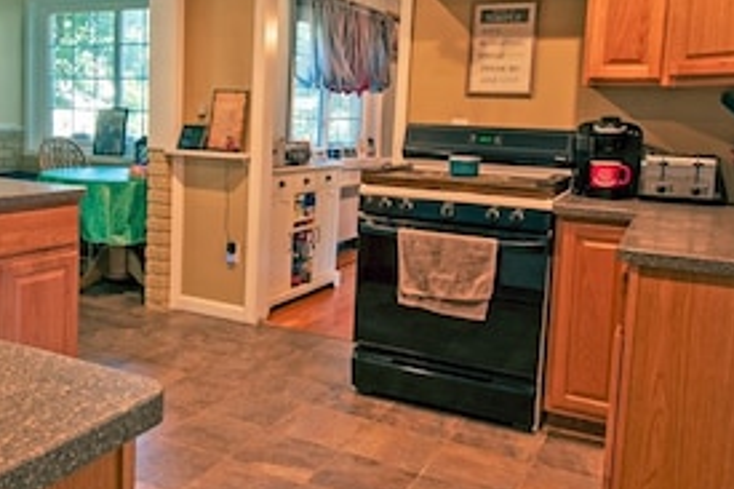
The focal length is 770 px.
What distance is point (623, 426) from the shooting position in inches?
87.7

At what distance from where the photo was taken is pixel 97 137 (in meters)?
5.97

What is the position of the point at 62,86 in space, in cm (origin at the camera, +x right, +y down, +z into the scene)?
(-258, -134, 614)

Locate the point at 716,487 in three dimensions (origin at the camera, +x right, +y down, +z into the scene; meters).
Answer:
(0.83, 0.58, 2.11)

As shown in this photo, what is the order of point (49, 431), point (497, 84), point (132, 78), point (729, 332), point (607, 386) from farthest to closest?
point (132, 78), point (497, 84), point (607, 386), point (729, 332), point (49, 431)

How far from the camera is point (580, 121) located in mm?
3644

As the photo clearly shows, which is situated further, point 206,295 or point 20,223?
point 206,295

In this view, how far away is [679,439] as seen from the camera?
2131 mm

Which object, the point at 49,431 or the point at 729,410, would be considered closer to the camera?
the point at 49,431

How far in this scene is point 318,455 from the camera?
2.86 meters

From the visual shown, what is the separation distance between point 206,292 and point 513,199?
7.05 ft

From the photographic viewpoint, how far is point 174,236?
4571mm

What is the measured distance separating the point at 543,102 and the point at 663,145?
54 centimetres

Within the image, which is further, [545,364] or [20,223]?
[545,364]

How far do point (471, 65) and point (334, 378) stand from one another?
1630mm

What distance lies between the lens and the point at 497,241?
10.4ft

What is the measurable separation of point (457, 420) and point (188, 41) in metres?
2.62

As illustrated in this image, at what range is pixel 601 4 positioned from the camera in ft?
10.6

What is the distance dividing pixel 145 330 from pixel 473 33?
2331mm

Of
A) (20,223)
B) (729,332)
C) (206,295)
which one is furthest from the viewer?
(206,295)

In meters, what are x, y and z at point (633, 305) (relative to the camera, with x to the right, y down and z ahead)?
(0.67, 0.15, 2.16)

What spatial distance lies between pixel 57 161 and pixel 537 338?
13.5ft

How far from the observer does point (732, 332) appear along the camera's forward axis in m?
2.04
